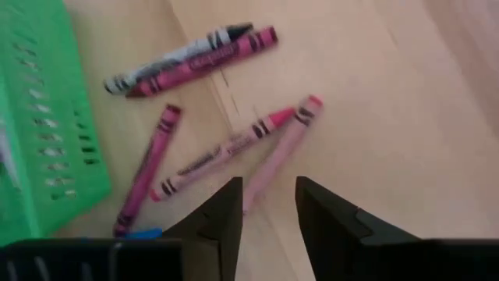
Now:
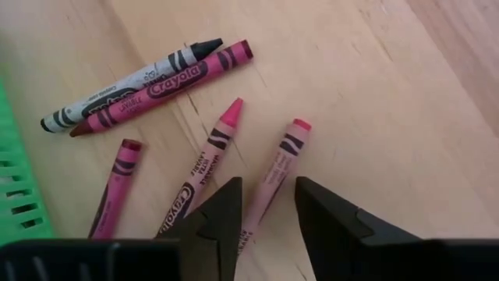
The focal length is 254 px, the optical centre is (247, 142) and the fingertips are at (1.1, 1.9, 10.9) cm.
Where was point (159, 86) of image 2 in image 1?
[198, 61]
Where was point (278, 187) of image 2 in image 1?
[289, 151]
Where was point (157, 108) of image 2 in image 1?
[195, 80]
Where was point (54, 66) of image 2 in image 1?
[118, 40]
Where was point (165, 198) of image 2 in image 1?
[195, 153]
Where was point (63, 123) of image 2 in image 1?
[120, 85]
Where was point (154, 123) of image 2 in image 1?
[192, 92]
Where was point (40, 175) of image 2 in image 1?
[99, 126]
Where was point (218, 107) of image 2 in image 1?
[245, 82]
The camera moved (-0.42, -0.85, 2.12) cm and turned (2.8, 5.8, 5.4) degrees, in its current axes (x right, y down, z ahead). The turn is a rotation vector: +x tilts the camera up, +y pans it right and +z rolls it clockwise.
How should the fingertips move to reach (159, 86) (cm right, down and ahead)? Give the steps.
In image 1: (198, 61)
Lens distortion: small
Without the rotation = (198, 61) rotated by (-2.8, -5.8, -5.4) degrees = (165, 79)
Shift in y = 79 − 86 = -7 px, too small to triangulate
Depth ≈ 10.3 cm
Right of the camera = (x − centre x) × depth / focal length = (159 − 247) × 10.3 / 254 = -3.6 cm
Down from the camera = (y − centre y) × depth / focal length = (86 − 142) × 10.3 / 254 = -2.3 cm
From the fingertips = (right, down, depth) − fingertips = (-3.6, -2.3, 10.3) − (1.1, 1.9, 10.9) = (-4.7, -4.2, -0.6) cm
Between the fingers? no
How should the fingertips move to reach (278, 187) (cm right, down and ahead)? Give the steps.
In image 1: (289, 151)
Lens distortion: small
Without the rotation = (289, 151) rotated by (-2.8, -5.8, -5.4) degrees = (264, 161)
Shift in y = 161 − 187 = -26 px
Pixels from centre = 161 − 142 = 19 px
Depth = (focal length × move down − pixels from centre × move ahead) / shift = (254 × (-0.85) − 19 × 2.12) / (-26) = (-215.9 − 40.28) / (-26) = -256.18 / (-26) = 9.9 cm
Right of the camera = (x − centre x) × depth / focal length = (278 − 247) × 9.9 / 254 = 1.2 cm
Down from the camera = (y − centre y) × depth / focal length = (187 − 142) × 9.9 / 254 = 1.8 cm
From the fingertips = (right, down, depth) − fingertips = (1.2, 1.8, 9.9) − (1.1, 1.9, 10.9) = (0.1, -0.1, -1.0) cm
Between the fingers? yes
